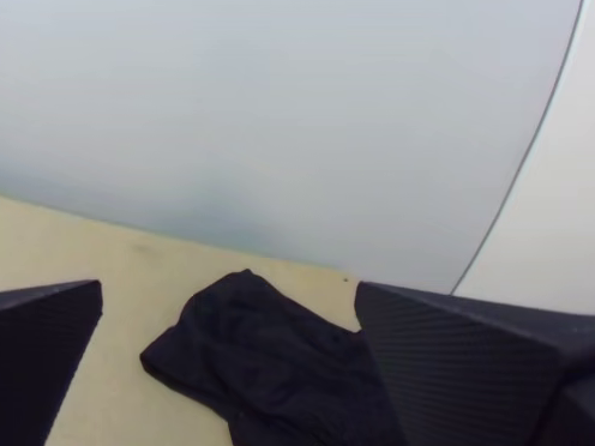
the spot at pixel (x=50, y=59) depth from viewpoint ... 451 millimeters
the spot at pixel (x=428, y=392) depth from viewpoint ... 76 millimeters
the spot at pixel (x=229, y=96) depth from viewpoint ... 526 millimeters
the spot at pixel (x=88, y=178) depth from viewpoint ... 556 millimeters
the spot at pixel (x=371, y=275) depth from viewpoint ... 743 millimeters
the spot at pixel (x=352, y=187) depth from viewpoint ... 634 millimeters
